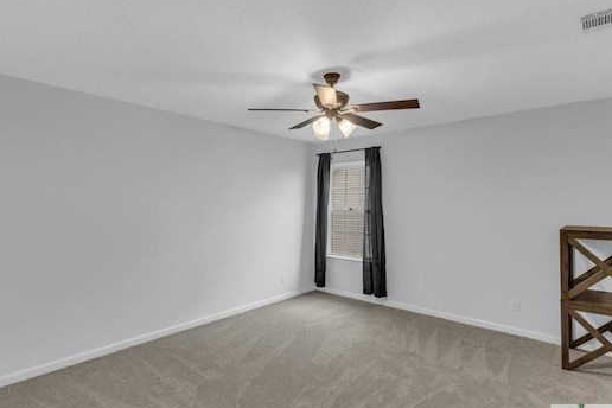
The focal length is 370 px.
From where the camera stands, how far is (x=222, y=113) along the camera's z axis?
4.00 m

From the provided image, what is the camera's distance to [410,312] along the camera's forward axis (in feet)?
15.7

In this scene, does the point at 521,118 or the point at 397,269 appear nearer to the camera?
the point at 521,118

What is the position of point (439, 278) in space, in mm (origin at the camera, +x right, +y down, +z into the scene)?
(1636, 912, 4599)

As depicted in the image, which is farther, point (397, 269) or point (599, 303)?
point (397, 269)

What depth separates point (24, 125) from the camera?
9.51 ft

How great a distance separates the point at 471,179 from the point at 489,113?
2.50 feet

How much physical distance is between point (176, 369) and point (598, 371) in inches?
139

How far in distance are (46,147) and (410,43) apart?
2.97 metres

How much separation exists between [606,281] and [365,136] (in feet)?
10.2

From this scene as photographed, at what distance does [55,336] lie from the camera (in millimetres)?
3066

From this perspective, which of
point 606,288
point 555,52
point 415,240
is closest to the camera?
point 555,52

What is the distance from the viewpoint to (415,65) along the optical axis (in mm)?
2686

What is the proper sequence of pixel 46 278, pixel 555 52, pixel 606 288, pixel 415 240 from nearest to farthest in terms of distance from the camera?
pixel 555 52 → pixel 46 278 → pixel 606 288 → pixel 415 240

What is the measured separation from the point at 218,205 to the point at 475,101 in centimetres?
300

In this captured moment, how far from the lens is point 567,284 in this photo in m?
3.24

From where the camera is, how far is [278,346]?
3.62 meters

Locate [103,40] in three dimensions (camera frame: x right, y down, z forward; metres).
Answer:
(-1.27, -1.02, 2.26)

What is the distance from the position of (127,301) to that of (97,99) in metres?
1.96

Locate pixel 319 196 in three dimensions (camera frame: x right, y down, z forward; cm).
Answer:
(20, -12, 569)

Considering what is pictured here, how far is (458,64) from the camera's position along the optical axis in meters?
2.67

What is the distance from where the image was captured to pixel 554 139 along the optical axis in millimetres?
3798

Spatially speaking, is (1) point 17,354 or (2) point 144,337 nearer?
(1) point 17,354
